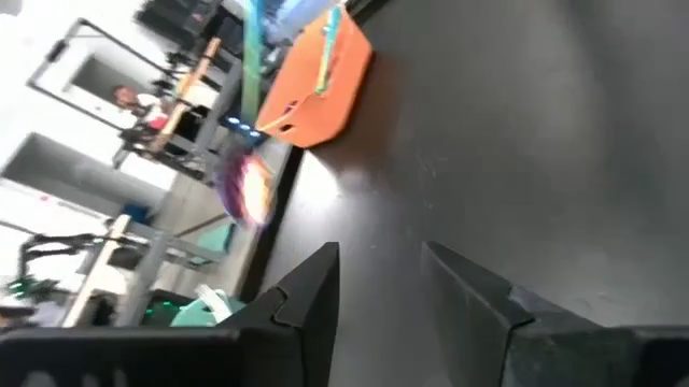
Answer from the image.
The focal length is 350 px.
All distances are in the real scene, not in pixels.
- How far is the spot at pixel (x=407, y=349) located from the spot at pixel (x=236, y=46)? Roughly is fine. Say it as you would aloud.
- Fourteen feet
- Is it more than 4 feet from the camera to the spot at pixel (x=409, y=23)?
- Nope
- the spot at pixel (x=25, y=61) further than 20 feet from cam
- Nope
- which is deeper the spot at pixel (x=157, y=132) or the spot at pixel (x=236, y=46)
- The spot at pixel (x=236, y=46)
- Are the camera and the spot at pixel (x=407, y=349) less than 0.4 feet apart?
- Nope
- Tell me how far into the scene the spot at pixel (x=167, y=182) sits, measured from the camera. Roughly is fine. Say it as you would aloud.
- Sixteen feet
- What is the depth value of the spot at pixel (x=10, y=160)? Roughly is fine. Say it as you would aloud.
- Twelve feet
